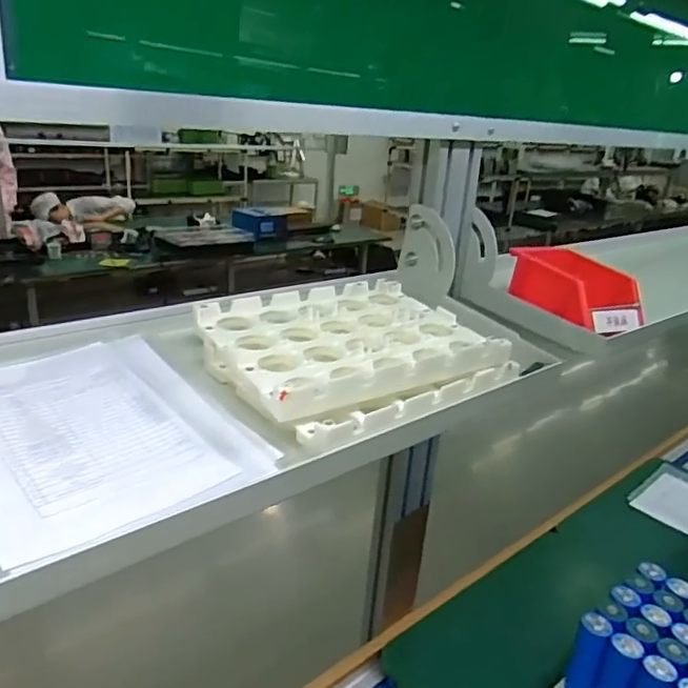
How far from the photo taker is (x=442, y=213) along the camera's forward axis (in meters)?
0.73

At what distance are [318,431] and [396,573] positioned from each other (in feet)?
1.96

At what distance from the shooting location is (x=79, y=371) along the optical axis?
0.49 meters

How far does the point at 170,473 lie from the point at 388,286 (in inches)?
13.31

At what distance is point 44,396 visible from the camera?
17.90 inches

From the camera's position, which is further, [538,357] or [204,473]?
[538,357]

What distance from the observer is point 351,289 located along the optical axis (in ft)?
2.10

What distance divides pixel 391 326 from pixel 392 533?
17.67 inches

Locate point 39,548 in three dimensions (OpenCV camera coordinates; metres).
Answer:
(-0.166, 0.112, 0.328)

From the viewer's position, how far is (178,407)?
1.521ft

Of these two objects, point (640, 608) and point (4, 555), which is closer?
point (4, 555)

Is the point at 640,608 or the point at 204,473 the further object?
the point at 640,608

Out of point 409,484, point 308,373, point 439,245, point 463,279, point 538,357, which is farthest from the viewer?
point 409,484

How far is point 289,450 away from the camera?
1.427 ft

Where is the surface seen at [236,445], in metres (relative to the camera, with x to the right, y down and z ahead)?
(-0.078, 0.074, 0.436)

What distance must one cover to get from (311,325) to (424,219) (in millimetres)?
246

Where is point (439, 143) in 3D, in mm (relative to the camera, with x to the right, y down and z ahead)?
(109, -230, 690)

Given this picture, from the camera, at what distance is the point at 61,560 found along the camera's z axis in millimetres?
326

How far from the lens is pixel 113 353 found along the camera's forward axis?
51.4cm

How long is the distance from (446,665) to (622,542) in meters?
0.63

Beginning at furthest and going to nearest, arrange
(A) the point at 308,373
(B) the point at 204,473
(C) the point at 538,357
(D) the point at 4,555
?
1. (C) the point at 538,357
2. (A) the point at 308,373
3. (B) the point at 204,473
4. (D) the point at 4,555

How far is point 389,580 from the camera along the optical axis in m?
0.94

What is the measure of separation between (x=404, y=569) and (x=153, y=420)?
0.62 m
